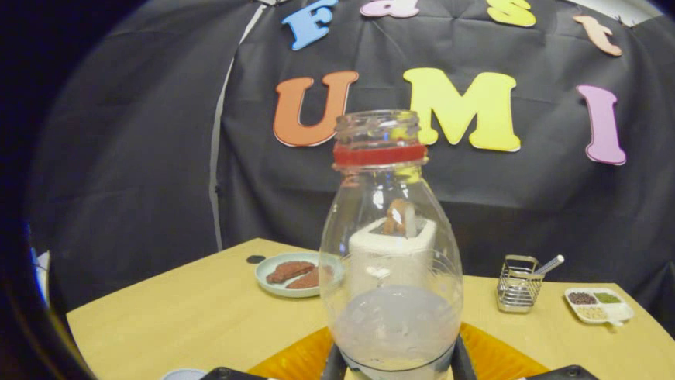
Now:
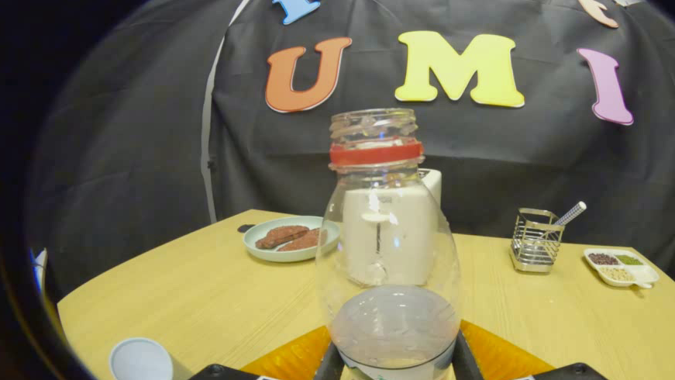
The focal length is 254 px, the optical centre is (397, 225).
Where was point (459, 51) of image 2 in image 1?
[461, 91]
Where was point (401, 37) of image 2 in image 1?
[405, 74]
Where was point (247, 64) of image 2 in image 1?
[256, 90]
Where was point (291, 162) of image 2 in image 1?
[297, 196]
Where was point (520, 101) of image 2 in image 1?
[516, 145]
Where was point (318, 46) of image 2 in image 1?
[326, 79]
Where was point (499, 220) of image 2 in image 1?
[489, 260]
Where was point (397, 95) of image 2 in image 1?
hidden
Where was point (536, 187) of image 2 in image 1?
[526, 230]
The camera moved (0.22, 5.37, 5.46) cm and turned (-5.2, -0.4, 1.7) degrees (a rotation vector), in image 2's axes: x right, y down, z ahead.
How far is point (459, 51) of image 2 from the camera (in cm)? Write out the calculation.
Match in image 1: (461, 91)
Lens distortion: too large to triangulate
Depth by eye ≈ 52.7 cm
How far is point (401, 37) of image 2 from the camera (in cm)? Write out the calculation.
Match in image 1: (405, 74)
Lens distortion: too large to triangulate
Depth by eye ≈ 55.5 cm
